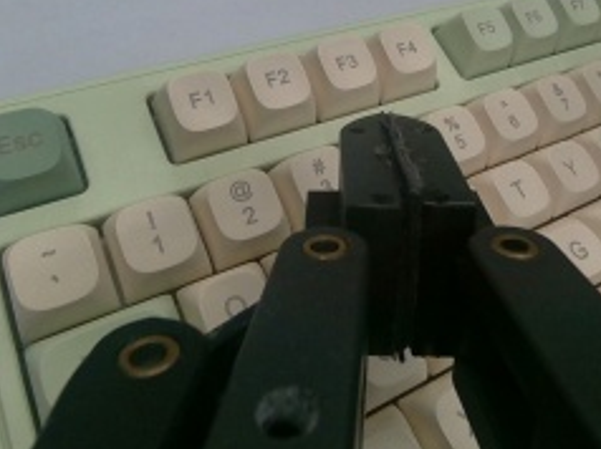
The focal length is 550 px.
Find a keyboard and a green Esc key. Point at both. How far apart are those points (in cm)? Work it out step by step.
Keyboard: pixel (597, 81), depth ≈ 15.9 cm
Green Esc key: pixel (26, 155), depth ≈ 10.7 cm
Difference across the image ≈ 13.9 cm
Depth difference = 15.9 − 10.7 = 5.2 cm
Straight-line distance = √(difference across the image² + depth difference²) = √(13.9² + 5.2²) = 14.8 cm
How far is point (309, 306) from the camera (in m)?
0.06
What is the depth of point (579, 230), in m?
0.14
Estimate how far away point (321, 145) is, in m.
0.14
